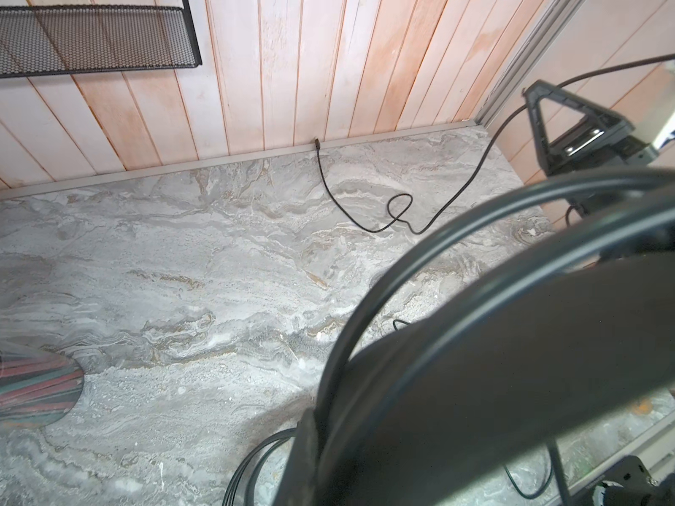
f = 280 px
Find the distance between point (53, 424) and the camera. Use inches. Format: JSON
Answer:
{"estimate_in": 13.7}
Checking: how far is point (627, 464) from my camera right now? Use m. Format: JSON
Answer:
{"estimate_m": 0.477}
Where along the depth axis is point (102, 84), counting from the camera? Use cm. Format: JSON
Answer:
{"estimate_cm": 42.4}
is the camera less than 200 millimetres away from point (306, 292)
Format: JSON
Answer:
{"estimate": false}
